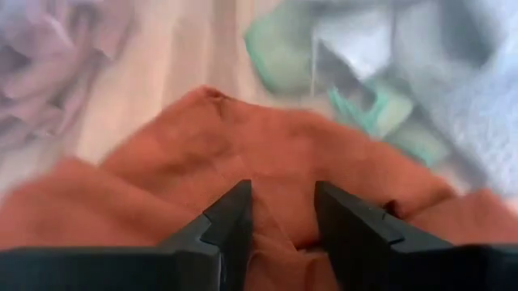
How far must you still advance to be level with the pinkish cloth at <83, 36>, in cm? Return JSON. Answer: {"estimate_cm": 27.0}
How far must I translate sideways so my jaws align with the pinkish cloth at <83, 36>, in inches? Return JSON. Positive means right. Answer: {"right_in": -9.6}
